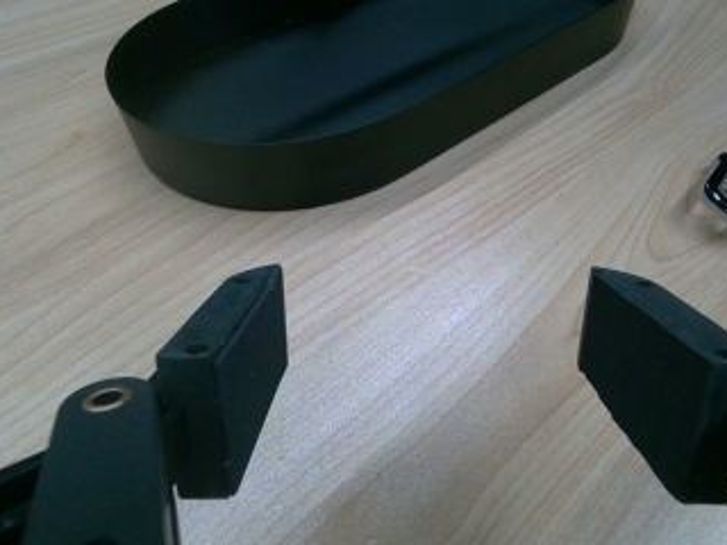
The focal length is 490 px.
| front-most of the spot at column 385, row 330, the spot at column 162, row 55 | spot at column 385, row 330 |
| front-most of the spot at column 26, row 434, the spot at column 482, row 130 | spot at column 26, row 434 |
| front-most of the spot at column 528, row 325, the spot at column 544, row 87 | spot at column 528, row 325 |
| range to the spot at column 532, row 303 (inches) | 6 |
